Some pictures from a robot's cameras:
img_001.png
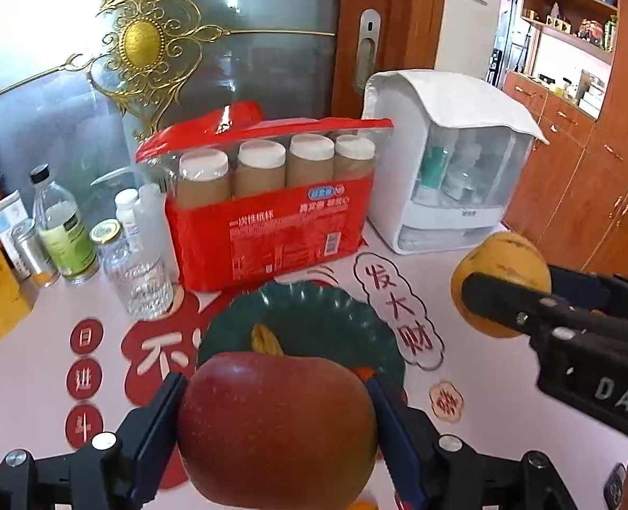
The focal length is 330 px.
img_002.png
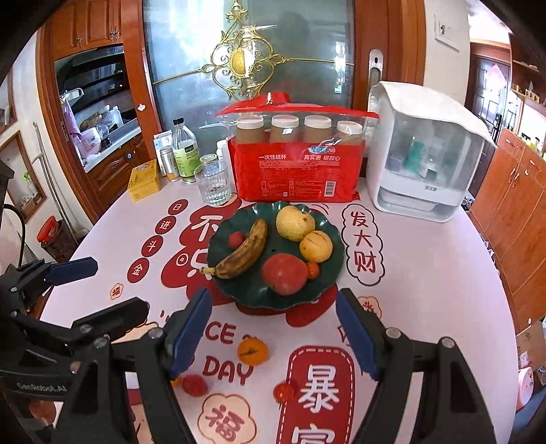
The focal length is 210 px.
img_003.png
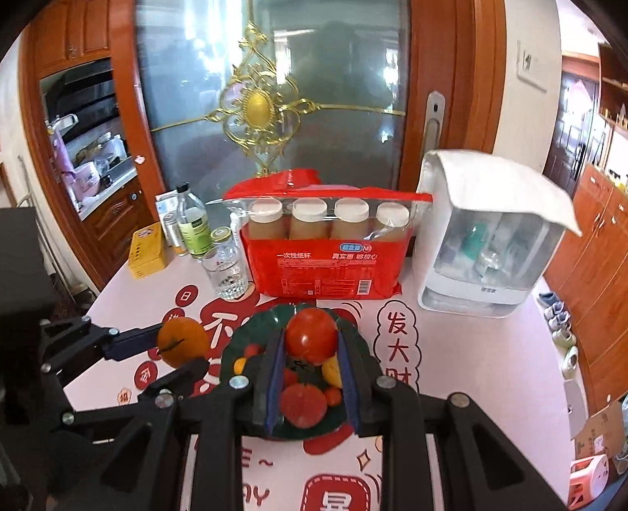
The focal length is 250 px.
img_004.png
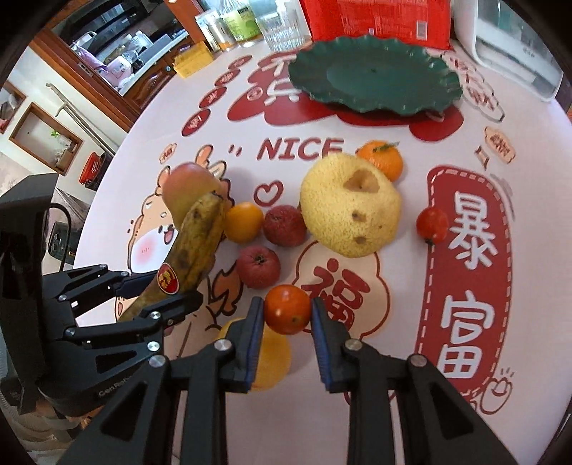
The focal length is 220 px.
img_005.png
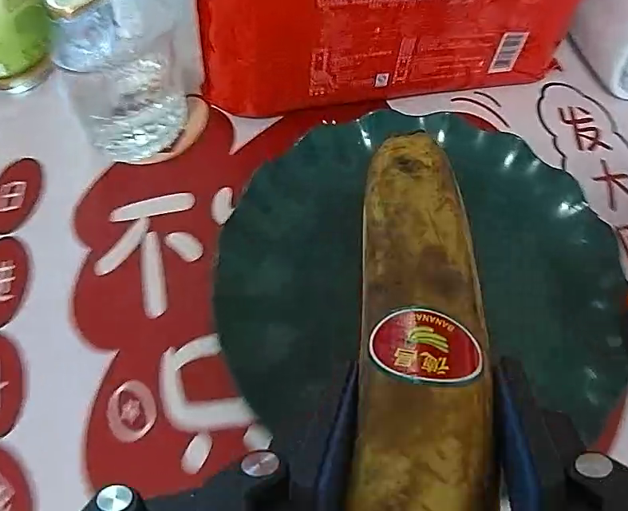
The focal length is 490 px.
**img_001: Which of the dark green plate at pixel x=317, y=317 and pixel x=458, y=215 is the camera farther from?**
pixel x=458, y=215

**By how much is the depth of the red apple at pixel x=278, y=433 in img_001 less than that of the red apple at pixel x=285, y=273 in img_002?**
0.207 m

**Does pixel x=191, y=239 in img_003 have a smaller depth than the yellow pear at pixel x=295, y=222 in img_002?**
no

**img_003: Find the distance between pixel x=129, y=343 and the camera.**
0.128 m

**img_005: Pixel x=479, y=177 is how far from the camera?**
0.297 m

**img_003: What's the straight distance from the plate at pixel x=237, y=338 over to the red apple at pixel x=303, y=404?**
0.173 m

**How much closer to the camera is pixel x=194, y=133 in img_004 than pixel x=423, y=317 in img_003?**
0.161 m

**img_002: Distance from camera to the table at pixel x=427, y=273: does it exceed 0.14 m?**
yes

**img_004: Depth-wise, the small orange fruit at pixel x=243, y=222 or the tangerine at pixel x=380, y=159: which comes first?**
the tangerine

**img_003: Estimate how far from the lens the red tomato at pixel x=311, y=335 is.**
0.108 m

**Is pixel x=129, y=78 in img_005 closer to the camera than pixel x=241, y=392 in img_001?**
no

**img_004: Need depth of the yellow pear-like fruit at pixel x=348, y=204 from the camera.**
0.118 m

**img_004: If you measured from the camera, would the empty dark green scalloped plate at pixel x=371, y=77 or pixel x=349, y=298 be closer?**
pixel x=349, y=298

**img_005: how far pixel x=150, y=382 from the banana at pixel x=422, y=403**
0.195 m

